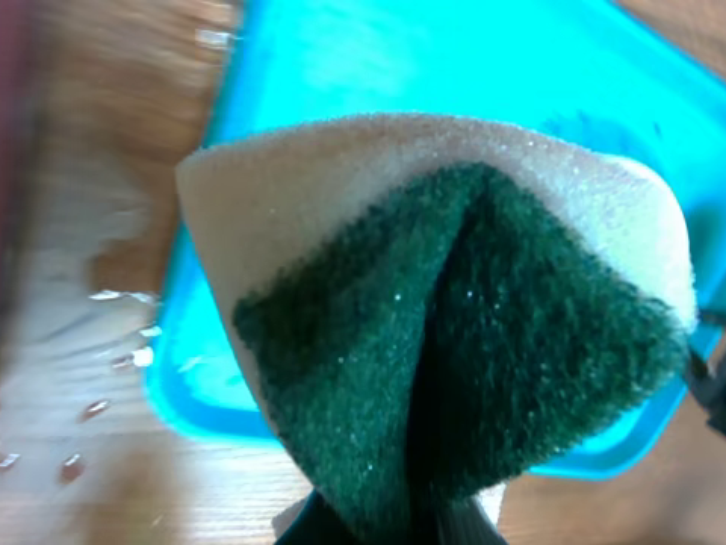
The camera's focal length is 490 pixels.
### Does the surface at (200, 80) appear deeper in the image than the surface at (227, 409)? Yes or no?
no

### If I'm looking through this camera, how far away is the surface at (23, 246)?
23.4 centimetres

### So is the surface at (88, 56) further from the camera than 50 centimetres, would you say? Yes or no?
no

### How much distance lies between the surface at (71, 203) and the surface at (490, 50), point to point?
22.2 centimetres

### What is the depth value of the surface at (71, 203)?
23.3 centimetres

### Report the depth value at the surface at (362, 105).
25.1 centimetres

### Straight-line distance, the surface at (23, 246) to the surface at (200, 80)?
11.2 centimetres

